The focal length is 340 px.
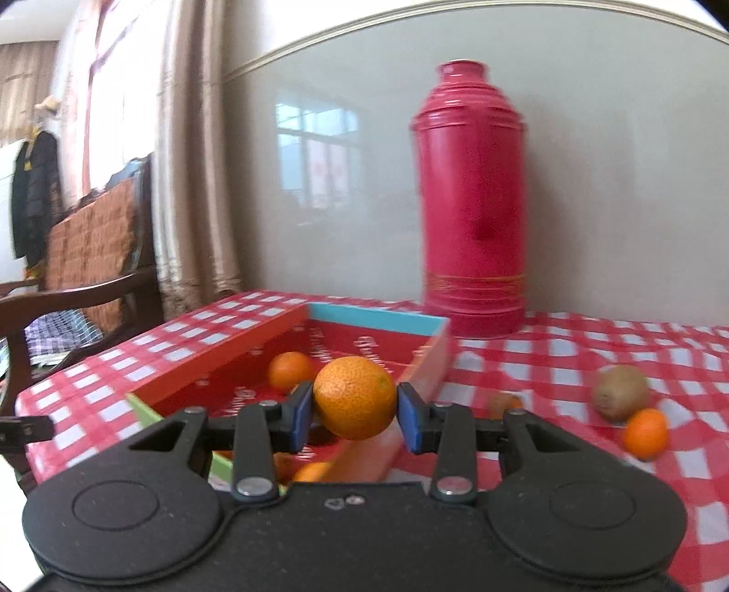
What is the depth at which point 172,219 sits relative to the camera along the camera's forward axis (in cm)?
64.0

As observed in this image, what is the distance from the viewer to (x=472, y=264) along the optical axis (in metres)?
0.38

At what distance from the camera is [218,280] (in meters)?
0.72

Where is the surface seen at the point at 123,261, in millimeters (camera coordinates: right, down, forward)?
(-626, -129, 758)

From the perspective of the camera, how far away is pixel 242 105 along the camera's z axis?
2.200 ft

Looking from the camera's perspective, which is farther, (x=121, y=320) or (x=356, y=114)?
(x=121, y=320)

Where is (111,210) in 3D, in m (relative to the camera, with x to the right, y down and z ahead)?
(-0.763, -0.308, 0.829)

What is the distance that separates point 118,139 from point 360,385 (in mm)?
1731

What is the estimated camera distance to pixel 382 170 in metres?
0.56

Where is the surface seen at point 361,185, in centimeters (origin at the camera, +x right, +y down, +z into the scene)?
(1.3, -22.4, 58.7)

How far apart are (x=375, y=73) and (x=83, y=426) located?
0.68 m

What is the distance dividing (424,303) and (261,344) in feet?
0.77

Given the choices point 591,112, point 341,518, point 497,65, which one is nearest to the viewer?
point 341,518

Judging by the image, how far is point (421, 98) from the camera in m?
0.49

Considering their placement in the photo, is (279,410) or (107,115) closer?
(279,410)

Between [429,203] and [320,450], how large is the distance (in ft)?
1.03

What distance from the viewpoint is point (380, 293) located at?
62.7cm

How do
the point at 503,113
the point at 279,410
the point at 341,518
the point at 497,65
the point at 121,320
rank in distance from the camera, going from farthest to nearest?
1. the point at 121,320
2. the point at 497,65
3. the point at 503,113
4. the point at 279,410
5. the point at 341,518

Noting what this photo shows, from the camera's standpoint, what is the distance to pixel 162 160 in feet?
2.04

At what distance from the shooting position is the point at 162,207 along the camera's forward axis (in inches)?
25.63

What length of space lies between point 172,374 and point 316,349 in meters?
0.19

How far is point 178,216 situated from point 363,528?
75.0 cm

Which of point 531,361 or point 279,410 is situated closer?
point 279,410
